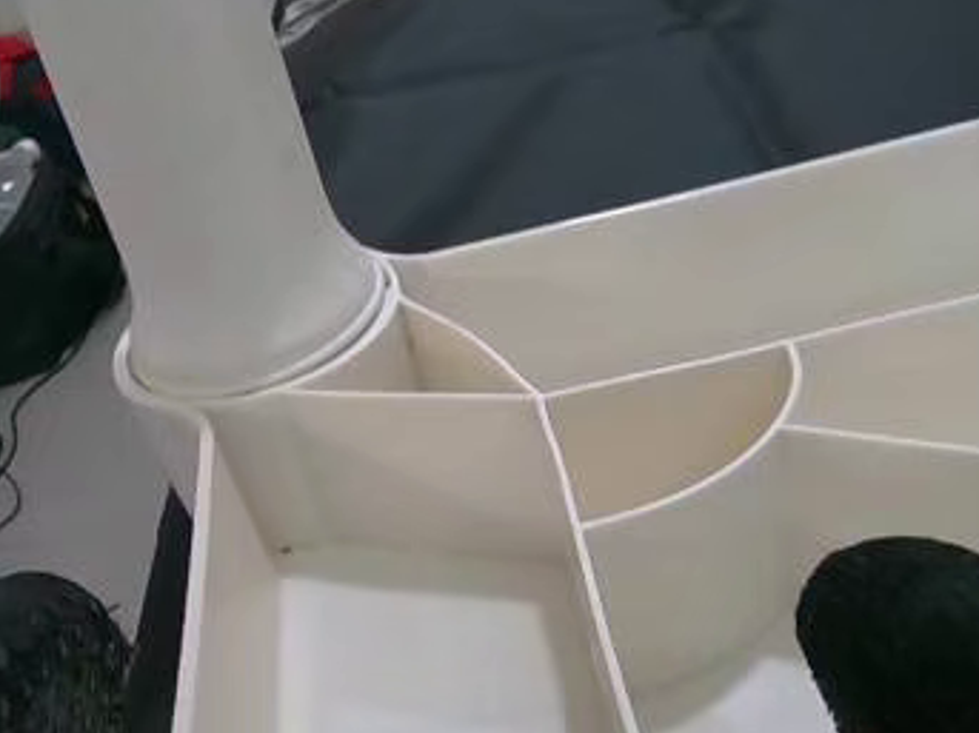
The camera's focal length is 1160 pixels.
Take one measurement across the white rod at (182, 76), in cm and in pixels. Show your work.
Real size ≈ 3.4 cm
Opposite edges: (68, 118), (272, 44)
Size in the image = √((272 - 68)² + (118 - 44)²) = 217 px
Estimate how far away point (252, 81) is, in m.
0.182
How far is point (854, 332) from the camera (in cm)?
18.4
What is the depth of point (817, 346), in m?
0.185
